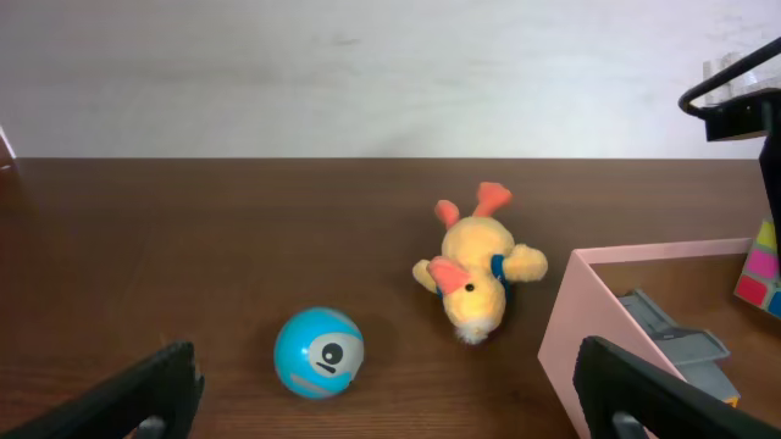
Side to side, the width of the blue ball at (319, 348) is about 2 inches.
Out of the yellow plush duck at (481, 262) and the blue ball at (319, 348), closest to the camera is the blue ball.
